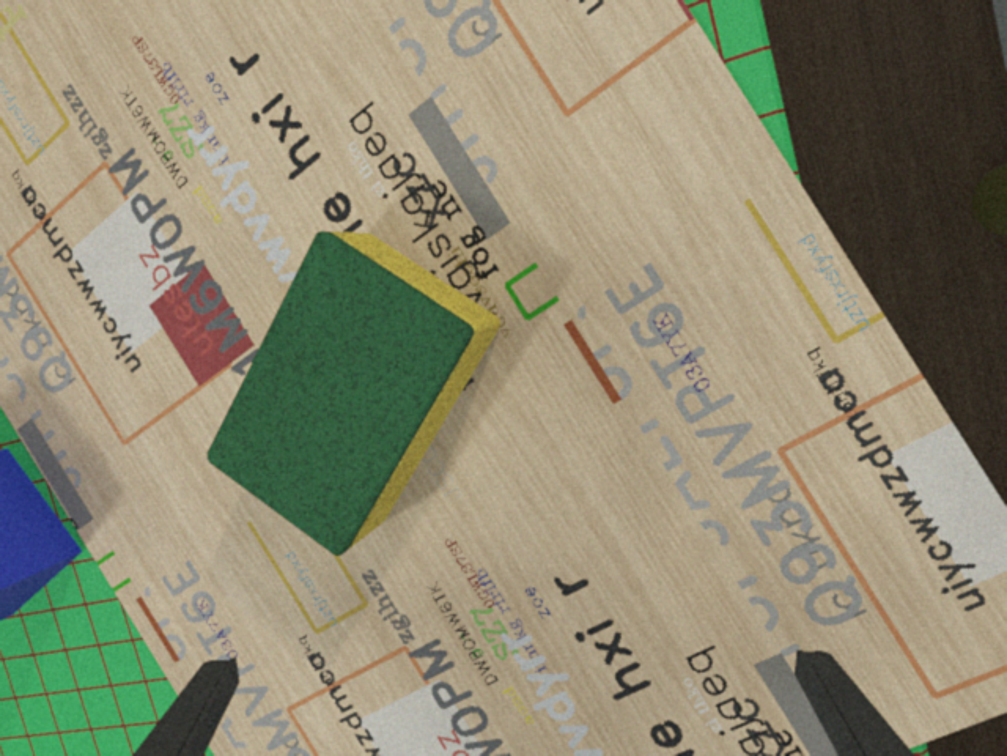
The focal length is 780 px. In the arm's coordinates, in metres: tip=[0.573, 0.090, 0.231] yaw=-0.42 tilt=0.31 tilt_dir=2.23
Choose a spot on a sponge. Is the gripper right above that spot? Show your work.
Sponge: at (350, 388)
Where the gripper would land: (624, 453)
Gap right in the image ~ -0.089 m
Gap up in the image ~ 0.027 m
Image right, in the arm's axes = (cos(yaw), sin(yaw)) = (cos(-0.42), sin(-0.42)) = (0.913, -0.408)
Image up, in the arm's axes = (-sin(yaw), cos(yaw)) = (0.408, 0.913)
Move = gap right * image right + gap up * image up = -0.089 * (0.913, -0.408) + 0.027 * (0.408, 0.913) = (-0.070, 0.061) m
New position = tip + move = (0.573, 0.090) + (-0.070, 0.061) = (0.503, 0.151) m
Distance to move = sqrt((-0.070)**2 + 0.061**2) = 0.093 m
Lined up (within 0.02 m)? 0.093 >= 0.02, so no
